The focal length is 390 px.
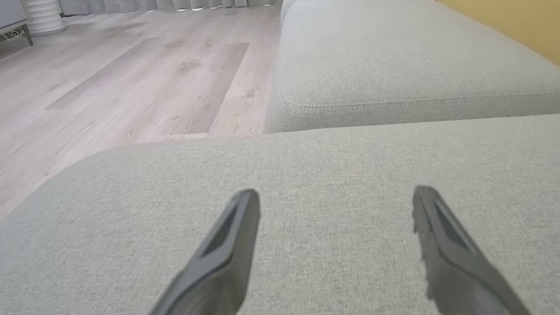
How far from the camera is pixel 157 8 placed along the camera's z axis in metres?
3.73

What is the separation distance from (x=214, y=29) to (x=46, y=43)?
1.11m

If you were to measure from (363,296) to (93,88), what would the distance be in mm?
1917

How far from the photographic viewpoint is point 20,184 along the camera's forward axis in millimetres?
1185

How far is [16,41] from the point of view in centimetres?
296.4

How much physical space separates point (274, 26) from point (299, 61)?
2113 millimetres

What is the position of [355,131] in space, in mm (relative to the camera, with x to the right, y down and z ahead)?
(90, -31, 456)

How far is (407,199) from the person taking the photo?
1.004 ft

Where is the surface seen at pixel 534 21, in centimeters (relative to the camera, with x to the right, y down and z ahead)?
(57.0, -30.8, 80.6)

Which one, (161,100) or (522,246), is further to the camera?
(161,100)

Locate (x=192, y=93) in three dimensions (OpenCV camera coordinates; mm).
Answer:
(-357, -268, 1702)

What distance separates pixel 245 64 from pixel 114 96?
625mm

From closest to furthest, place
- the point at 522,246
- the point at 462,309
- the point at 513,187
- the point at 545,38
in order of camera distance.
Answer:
the point at 462,309, the point at 522,246, the point at 513,187, the point at 545,38

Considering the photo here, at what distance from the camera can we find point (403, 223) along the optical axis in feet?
0.93

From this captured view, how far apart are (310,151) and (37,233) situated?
0.833 ft

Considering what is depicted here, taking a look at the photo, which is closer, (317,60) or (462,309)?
(462,309)

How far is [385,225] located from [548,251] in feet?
0.37

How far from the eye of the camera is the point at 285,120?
2.137 feet

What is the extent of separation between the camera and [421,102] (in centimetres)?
60.6

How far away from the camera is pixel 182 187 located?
1.234ft

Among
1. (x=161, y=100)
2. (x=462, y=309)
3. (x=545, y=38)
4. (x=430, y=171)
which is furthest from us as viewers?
(x=161, y=100)

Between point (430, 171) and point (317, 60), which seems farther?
point (317, 60)

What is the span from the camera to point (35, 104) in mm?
1772
